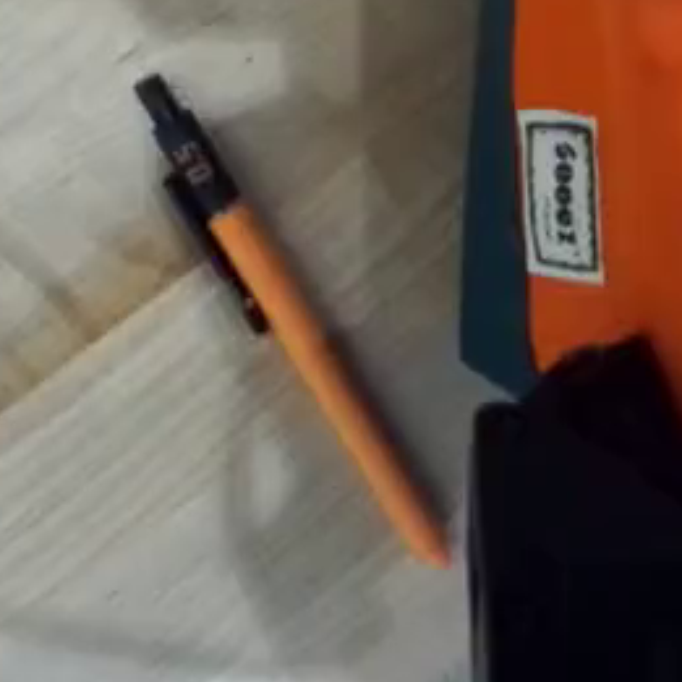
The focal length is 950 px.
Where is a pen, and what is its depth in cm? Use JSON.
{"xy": [205, 192], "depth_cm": 21.7}
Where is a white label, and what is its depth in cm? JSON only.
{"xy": [552, 199], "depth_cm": 20.7}
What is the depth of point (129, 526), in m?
0.24
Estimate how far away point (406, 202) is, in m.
0.24
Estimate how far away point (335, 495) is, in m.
0.25
